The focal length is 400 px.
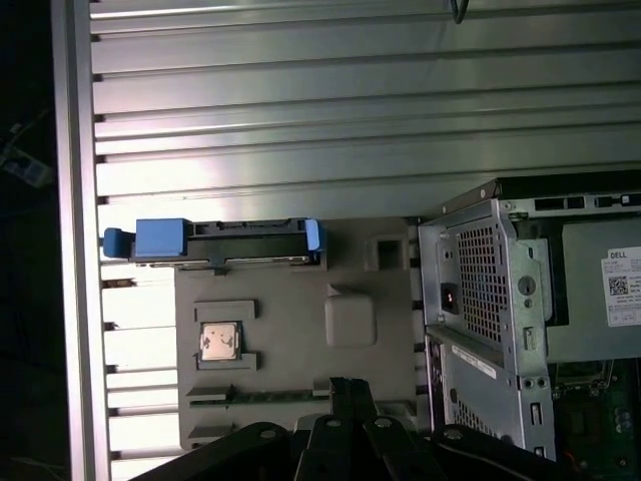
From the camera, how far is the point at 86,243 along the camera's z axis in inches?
14.66

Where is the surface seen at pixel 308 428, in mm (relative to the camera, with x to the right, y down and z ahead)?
(-3, 54, 116)

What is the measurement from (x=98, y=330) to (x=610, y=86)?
1.806ft

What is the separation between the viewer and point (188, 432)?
358 mm

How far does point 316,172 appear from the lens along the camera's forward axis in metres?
0.380

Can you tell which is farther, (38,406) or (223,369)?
(38,406)

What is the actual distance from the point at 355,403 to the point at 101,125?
1.221 feet

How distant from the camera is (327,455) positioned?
92 mm

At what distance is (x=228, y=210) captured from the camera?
1.237ft

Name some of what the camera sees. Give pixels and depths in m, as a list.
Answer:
- grey tray (280, 301): 0.365 m
- computer case (501, 301): 0.212 m
- disk (215, 241): 0.219 m

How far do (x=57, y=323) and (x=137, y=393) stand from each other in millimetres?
999

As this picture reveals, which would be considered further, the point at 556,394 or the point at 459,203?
the point at 556,394

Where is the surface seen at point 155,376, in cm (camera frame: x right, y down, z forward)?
(-15.5, 12.2, 36.9)

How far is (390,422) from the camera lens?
11.4 centimetres

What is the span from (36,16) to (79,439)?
1.387 m

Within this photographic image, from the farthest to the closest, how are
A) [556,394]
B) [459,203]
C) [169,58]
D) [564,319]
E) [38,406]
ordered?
1. [38,406]
2. [169,58]
3. [556,394]
4. [459,203]
5. [564,319]

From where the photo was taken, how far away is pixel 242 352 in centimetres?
36.2

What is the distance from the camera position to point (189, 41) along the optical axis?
38.3cm
